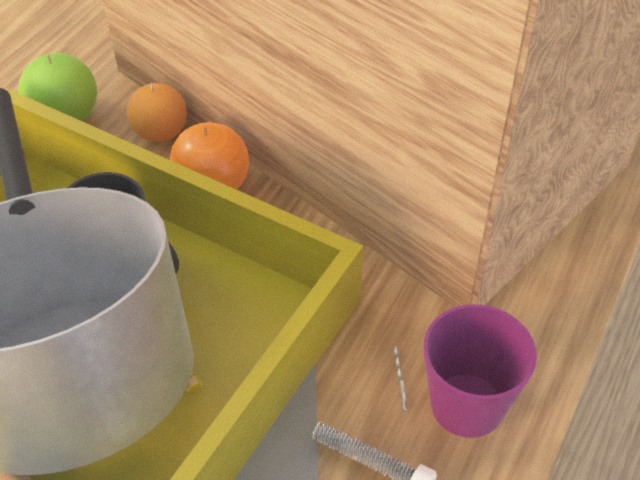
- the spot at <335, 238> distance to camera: 0.790 metres
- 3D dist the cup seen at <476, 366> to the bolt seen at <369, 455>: 0.124 metres
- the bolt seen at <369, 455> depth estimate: 0.720 metres
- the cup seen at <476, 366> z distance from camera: 0.777 metres
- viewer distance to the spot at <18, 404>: 0.614 metres
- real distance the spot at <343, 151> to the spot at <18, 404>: 0.352 metres
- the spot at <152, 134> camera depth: 0.945 metres
